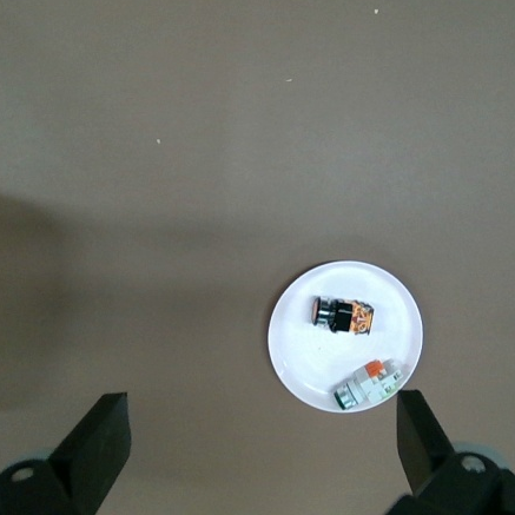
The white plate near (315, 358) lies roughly 40.2 cm from the fingertips.
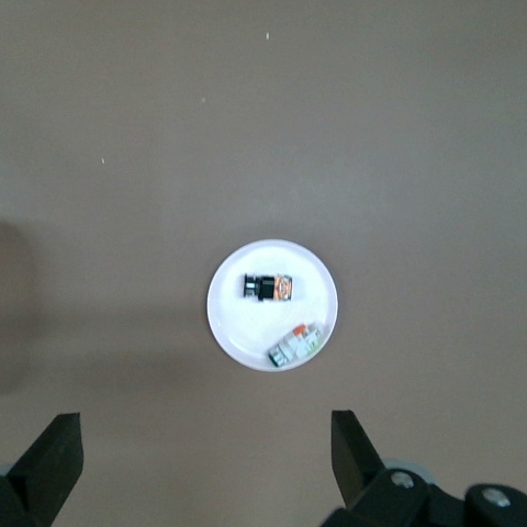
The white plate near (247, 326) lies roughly 44.9 cm from the fingertips.
